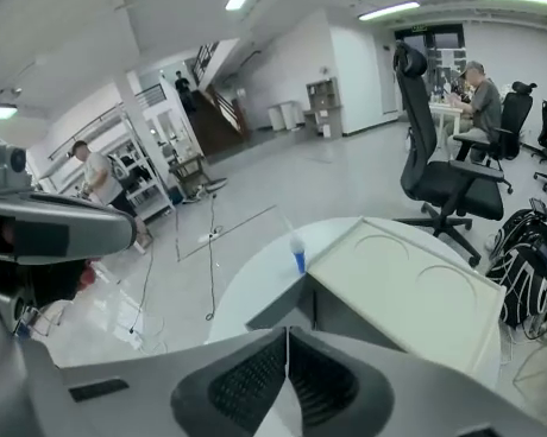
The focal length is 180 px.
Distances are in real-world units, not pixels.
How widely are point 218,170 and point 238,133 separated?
2.63 meters

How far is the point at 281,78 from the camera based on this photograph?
12.817ft

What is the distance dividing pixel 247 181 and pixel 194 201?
3.048 feet

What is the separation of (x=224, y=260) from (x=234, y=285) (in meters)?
1.19

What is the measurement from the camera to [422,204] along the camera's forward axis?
126.6cm

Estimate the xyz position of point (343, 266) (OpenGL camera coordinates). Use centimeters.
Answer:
(9.5, -6.5, -22.8)

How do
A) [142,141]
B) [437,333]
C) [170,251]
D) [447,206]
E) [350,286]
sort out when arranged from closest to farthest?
1. [437,333]
2. [350,286]
3. [447,206]
4. [170,251]
5. [142,141]

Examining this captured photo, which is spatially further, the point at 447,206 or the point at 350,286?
the point at 447,206

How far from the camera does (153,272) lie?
163.1cm

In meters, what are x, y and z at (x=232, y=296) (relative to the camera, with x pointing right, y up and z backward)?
(-0.084, -0.154, -0.336)

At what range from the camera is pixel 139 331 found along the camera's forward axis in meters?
1.07

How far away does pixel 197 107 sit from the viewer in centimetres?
488.5

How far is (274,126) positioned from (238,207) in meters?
3.54

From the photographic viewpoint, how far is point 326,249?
25.2 cm

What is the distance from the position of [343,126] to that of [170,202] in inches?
143.66

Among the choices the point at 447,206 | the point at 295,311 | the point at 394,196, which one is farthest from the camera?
the point at 394,196

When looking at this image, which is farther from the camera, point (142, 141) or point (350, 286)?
point (142, 141)

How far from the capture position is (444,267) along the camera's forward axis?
16.7cm

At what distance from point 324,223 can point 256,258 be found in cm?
18.2

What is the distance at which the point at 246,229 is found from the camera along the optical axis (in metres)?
1.75

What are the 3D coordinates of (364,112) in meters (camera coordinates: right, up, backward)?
(1.976, 2.449, -3.491)

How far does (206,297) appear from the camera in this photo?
120.3cm

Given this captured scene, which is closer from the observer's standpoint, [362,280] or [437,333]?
[437,333]
